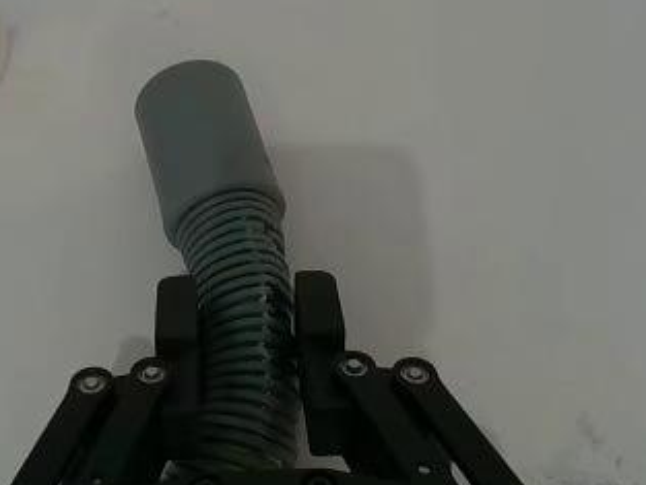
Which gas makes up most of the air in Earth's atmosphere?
Nitrogen

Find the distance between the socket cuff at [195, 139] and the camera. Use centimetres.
17.4

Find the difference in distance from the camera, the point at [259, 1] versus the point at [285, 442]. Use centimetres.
5.3

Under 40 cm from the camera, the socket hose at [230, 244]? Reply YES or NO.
YES

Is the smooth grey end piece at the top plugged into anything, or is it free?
It is free and not plugged into anything.

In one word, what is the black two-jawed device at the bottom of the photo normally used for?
Gripping

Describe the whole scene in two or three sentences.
A dark grey ribbed hose with a smooth grey cylindrical end lies between the two black jaws of a gripper. The background is a plain, pale surface with a few faint marks, and a soft shadow falls to the right of the hose.

